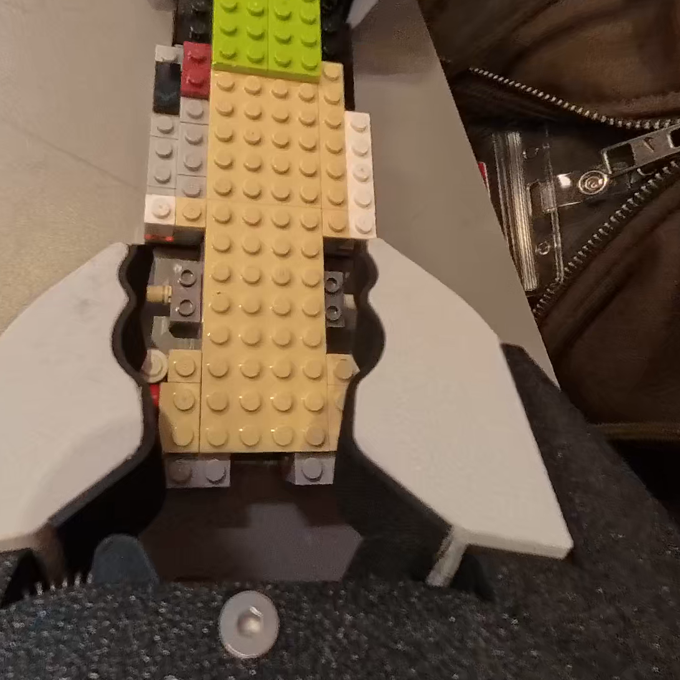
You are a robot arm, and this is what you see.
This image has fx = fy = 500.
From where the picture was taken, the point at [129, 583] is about 0.056 metres away.
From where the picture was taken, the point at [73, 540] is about 0.063 metres away.
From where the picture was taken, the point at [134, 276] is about 0.108 metres away.
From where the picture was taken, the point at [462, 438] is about 0.080 metres away.
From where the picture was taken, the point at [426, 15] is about 0.202 metres away.
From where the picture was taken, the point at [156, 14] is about 0.147 metres away.
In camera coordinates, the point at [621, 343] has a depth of 0.183 metres.
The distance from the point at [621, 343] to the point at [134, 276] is 0.155 metres.
